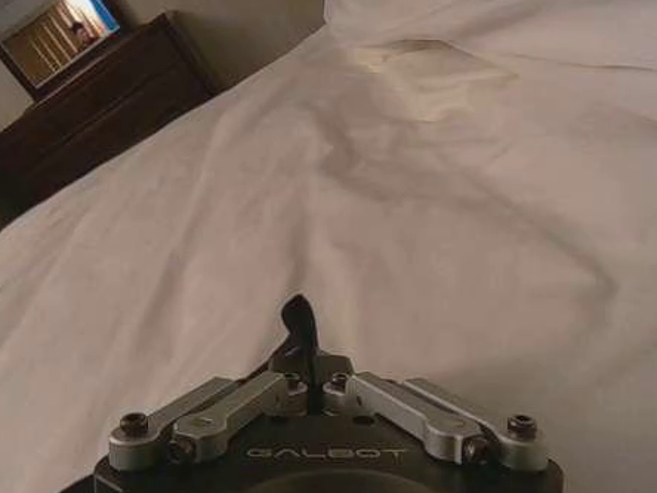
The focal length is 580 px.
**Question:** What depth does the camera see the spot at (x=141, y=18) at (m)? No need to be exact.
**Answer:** 2.98 meters.

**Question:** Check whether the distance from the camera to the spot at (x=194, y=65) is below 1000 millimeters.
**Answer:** Nope.

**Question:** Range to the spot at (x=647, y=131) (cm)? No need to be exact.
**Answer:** 32 centimeters.

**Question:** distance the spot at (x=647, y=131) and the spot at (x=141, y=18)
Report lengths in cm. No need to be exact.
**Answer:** 313 centimeters.

